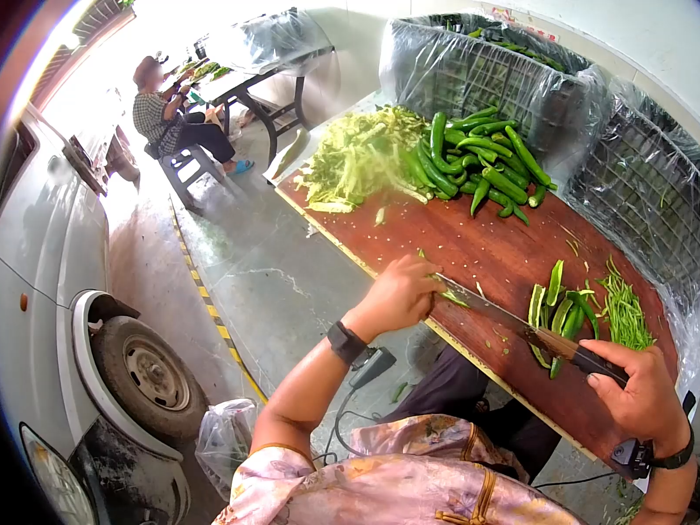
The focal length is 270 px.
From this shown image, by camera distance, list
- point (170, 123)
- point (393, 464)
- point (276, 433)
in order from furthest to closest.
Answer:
1. point (170, 123)
2. point (276, 433)
3. point (393, 464)

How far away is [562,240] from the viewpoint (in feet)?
1.29

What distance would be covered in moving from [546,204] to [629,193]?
0.19 m

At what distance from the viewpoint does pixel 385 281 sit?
0.36 metres

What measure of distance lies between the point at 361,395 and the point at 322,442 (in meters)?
0.26

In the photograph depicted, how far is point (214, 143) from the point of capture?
173.6cm

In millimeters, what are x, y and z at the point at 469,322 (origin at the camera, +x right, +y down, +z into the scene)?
(177, 90, 369)

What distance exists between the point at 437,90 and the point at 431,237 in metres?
0.38

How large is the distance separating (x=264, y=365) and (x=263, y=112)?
1281mm

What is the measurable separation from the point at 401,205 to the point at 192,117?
1997 millimetres

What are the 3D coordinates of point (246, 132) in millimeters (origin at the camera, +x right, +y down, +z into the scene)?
(-935, -1117, 2020)

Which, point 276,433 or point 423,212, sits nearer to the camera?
point 276,433

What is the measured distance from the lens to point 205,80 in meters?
1.25

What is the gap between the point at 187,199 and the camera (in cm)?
171.2

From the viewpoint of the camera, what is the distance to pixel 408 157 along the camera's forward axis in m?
0.51

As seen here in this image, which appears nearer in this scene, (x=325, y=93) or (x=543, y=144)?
(x=543, y=144)

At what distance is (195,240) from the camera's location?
151.1 centimetres

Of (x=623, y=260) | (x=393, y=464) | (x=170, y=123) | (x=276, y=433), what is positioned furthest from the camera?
(x=170, y=123)

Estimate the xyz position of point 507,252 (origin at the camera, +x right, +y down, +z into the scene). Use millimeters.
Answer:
(269, -21, 406)

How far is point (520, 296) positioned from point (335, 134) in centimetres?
47.6

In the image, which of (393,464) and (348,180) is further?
(348,180)

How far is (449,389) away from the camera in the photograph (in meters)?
0.43

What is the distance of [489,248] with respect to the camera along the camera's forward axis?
416 mm
